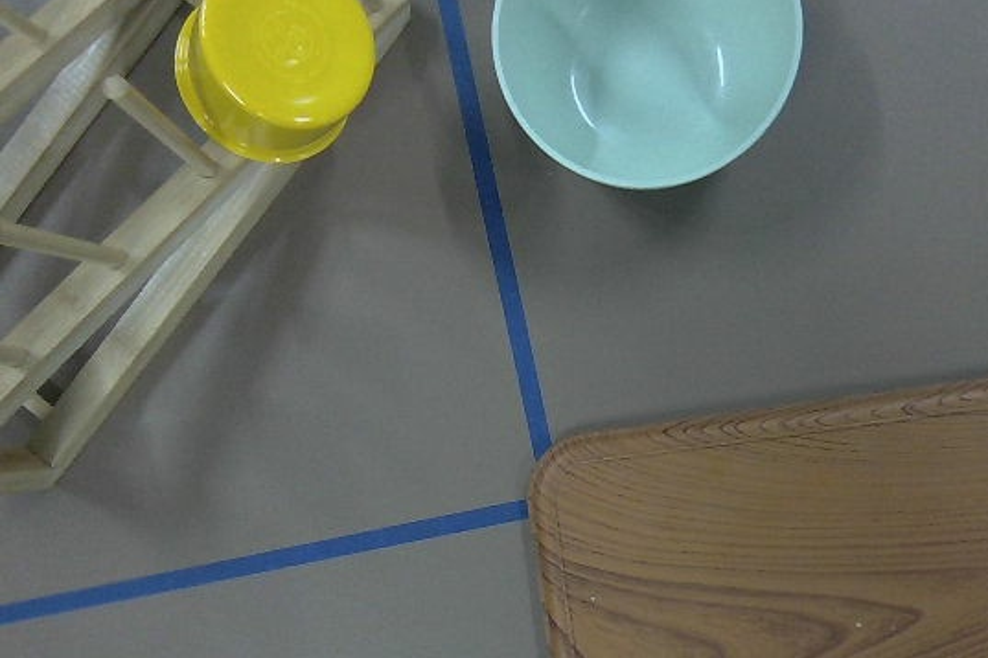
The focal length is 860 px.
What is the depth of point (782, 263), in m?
0.425
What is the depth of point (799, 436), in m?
0.411
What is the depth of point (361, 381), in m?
0.435
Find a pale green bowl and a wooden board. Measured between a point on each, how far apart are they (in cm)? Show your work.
Pale green bowl: pixel (644, 76), depth ≈ 41.7 cm
Wooden board: pixel (876, 614), depth ≈ 40.9 cm
Difference across the image ≈ 28.3 cm
Depth difference = 41.7 − 40.9 = 0.8 cm
Straight-line distance = √(difference across the image² + depth difference²) = √(28.3² + 0.8²) = 28.3 cm
